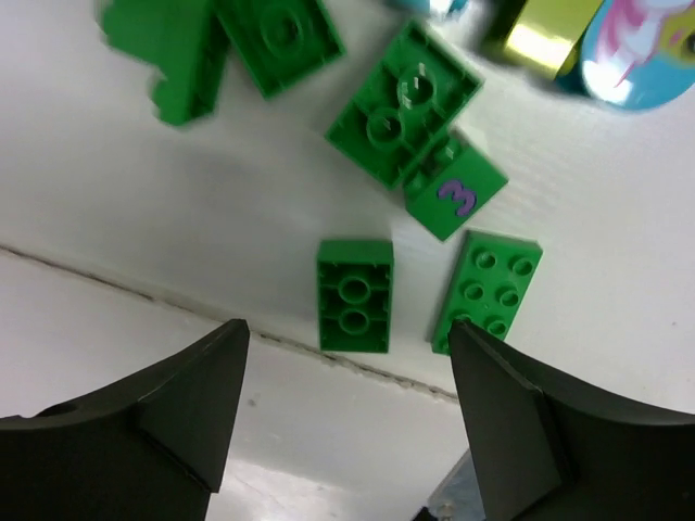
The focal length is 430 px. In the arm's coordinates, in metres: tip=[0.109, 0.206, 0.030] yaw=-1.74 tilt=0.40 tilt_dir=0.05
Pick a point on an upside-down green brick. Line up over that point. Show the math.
Upside-down green brick: at (355, 296)
Where the gripper would land: (354, 284)
Gap right in the image ≈ 0.000 m
Gap up in the image ≈ -0.006 m
Image right, in the arm's axes = (cos(yaw), sin(yaw)) = (cos(-1.74), sin(-1.74)) = (-0.168, -0.986)
Image up, in the arm's axes = (-sin(yaw), cos(yaw)) = (0.986, -0.168)
Move = gap right · image right + gap up · image up = 0.000 · (-0.168, -0.986) + (-0.006) · (0.986, -0.168) = (-0.006, 0.001) m
New position = tip + move = (0.109, 0.206) + (-0.006, 0.001) = (0.103, 0.207) m
Distance to move = √((-0.006)² + 0.001²) = 0.006 m
Lined up before the move (within 0.02 m)? 0.006 < 0.02, so yes
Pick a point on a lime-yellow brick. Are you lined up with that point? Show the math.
Lime-yellow brick: at (543, 33)
Where the gripper would land: (354, 284)
Gap right in the image ≈ 0.055 m
Gap up in the image ≈ 0.092 m
Image right, in the arm's axes = (cos(yaw), sin(yaw)) = (cos(-1.74), sin(-1.74)) = (-0.168, -0.986)
Image up, in the arm's axes = (-sin(yaw), cos(yaw)) = (0.986, -0.168)
Move = gap right · image right + gap up · image up = 0.055 · (-0.168, -0.986) + 0.092 · (0.986, -0.168) = (0.081, -0.070) m
New position = tip + move = (0.109, 0.206) + (0.081, -0.070) = (0.190, 0.136) m
Distance to move = √(0.081² + (-0.070)²) = 0.107 m
Lined up (within 0.02 m)? 0.107 ≥ 0.02, so no
